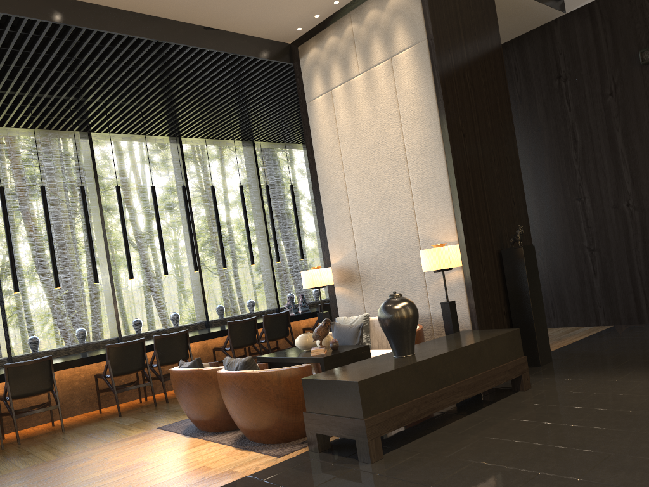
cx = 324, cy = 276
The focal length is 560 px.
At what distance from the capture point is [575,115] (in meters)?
7.50

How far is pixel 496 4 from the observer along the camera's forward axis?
22.5ft

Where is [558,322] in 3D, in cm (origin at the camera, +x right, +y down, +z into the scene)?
(333, 65, 800)

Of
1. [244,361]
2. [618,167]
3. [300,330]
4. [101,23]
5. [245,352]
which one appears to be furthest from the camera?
[300,330]

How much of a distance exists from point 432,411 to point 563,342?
3540 millimetres

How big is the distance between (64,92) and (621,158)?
701 cm

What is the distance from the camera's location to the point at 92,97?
777cm

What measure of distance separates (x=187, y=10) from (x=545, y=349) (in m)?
5.07

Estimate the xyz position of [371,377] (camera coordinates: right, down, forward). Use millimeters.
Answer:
(302, 644, 3584)

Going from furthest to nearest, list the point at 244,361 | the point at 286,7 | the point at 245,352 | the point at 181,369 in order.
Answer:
the point at 245,352, the point at 286,7, the point at 181,369, the point at 244,361

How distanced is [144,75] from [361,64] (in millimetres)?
2681

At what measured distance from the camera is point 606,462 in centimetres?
295

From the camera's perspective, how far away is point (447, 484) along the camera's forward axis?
2985mm

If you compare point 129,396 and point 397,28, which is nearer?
point 397,28

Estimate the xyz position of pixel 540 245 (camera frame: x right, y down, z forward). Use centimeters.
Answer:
(311, -45, 808)

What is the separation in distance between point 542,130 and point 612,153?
1.02 meters

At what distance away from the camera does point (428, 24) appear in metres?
5.51

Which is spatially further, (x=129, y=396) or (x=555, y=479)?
(x=129, y=396)

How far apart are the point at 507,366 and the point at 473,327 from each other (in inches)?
38.7

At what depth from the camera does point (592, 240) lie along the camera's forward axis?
7507 millimetres

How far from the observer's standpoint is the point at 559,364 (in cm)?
554

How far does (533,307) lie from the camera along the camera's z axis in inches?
220

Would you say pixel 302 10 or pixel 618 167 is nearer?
pixel 302 10
